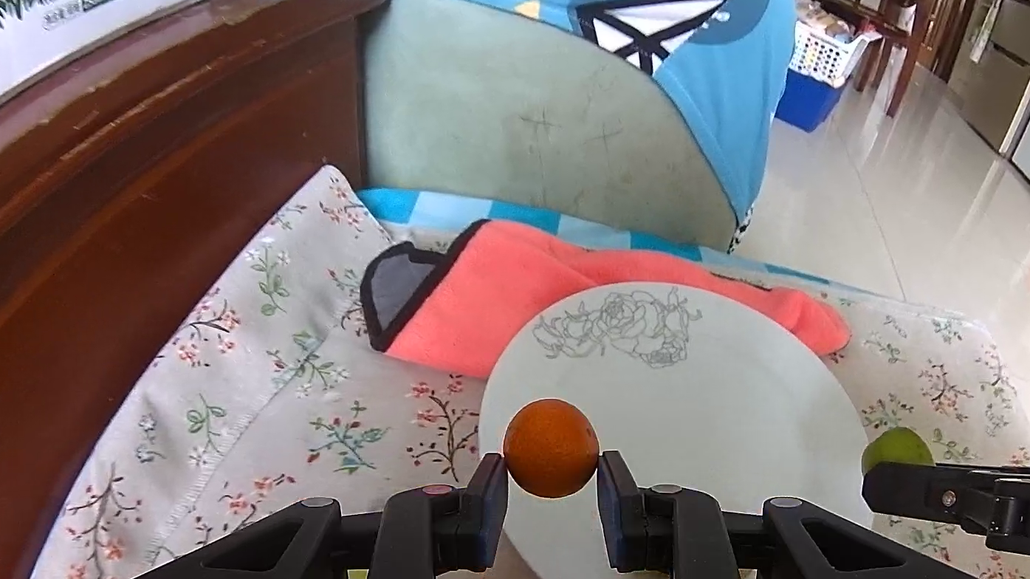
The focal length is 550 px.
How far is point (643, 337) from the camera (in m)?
0.305
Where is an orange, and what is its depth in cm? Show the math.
Position in the image: (551, 447)
Opposite edges: (533, 401), (568, 495)
Size in the image = √((568 − 533)² + (495 − 401)²) = 100 px
True size ≈ 2.7 cm
Distance = focal length × true size / size in the image = 550 × 2.7 / 100 = 14.8 cm
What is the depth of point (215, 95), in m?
0.224
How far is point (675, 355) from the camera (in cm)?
30.2
